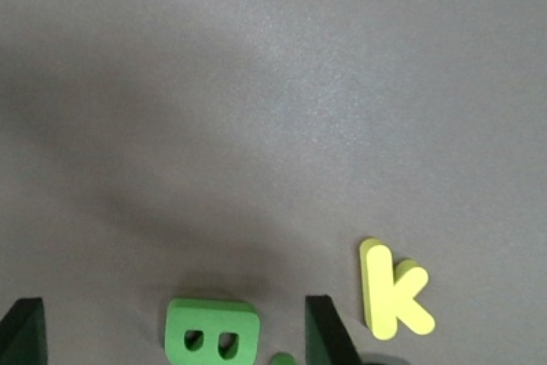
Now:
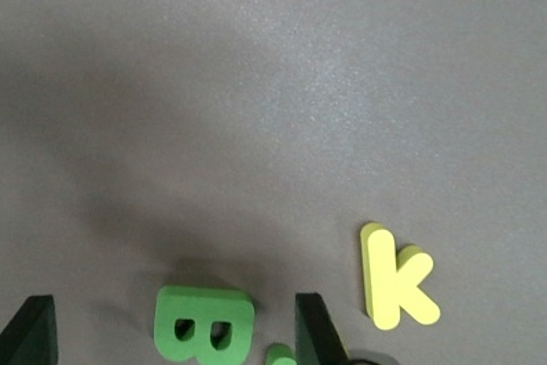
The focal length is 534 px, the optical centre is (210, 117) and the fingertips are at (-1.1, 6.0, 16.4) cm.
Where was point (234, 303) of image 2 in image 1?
[240, 315]
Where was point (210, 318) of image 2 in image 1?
[218, 329]
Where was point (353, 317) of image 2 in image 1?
[354, 327]
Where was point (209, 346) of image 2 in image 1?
[217, 356]
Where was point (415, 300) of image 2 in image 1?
[411, 312]
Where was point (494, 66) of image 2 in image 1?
[485, 91]
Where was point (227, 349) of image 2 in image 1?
[234, 358]
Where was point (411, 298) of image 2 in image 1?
[407, 309]
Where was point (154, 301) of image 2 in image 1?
[164, 313]
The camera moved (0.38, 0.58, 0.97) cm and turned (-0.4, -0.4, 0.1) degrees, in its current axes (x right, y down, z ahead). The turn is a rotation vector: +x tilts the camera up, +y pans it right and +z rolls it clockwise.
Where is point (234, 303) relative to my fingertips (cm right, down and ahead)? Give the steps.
In image 1: (240, 315)
Lens distortion: small
Corrected for the turn = (240, 315) rotated by (0.4, 0.4, -0.1) degrees = (244, 311)
Shift in x = 244 - 234 = 10 px
Pixels from centre = 244 - 210 = 34 px
Depth = (focal length * move right - pixels from centre * move ahead) / shift = (534 * 0.38 - 34 * 0.97) / 10 = (202.92 - 32.98) / 10 = 169.94 / 10 = 17.0 cm
Right of the camera = (x - centre x) * depth / focal length = (234 - 210) * 17.0 / 534 = 0.8 cm
Down from the camera = (y - centre y) * depth / focal length = (303 - 117) * 17.0 / 534 = 5.9 cm
Offset = (right, down, depth) - fingertips = (0.8, 5.9, 17.0) - (-1.1, 6.0, 16.4) = (1.9, -0.1, 0.6) cm
Between the fingers? maybe
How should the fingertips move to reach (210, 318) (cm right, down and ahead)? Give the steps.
In image 1: (218, 329)
Lens distortion: small
Corrected for the turn = (218, 329) rotated by (0.4, 0.4, -0.1) degrees = (222, 325)
Shift in x = 222 - 210 = 12 px
Pixels from centre = 222 - 210 = 12 px
Depth = (focal length * move right - pixels from centre * move ahead) / shift = (534 * 0.38 - 12 * 0.97) / 12 = (202.92 - 11.64) / 12 = 191.28 / 12 = 15.9 cm
Right of the camera = (x - centre x) * depth / focal length = (210 - 210) * 15.9 / 534 = 0.0 cm
Down from the camera = (y - centre y) * depth / focal length = (318 - 117) * 15.9 / 534 = 6.0 cm
Offset = (right, down, depth) - fingertips = (0.0, 6.0, 15.9) - (-1.1, 6.0, 16.4) = (1.1, 0.0, -0.5) cm
Between the fingers? yes
